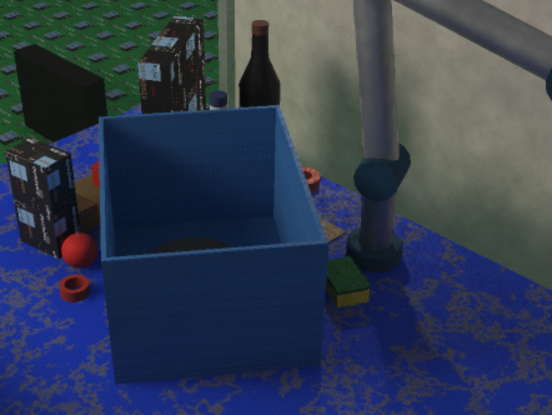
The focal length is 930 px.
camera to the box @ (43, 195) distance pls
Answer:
1.51 m
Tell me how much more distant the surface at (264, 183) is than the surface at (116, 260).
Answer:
0.44 m
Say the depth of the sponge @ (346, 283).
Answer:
1.48 m
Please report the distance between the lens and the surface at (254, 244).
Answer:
1.61 m
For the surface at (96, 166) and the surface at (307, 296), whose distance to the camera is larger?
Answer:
the surface at (96, 166)
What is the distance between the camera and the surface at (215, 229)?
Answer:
1.65 m
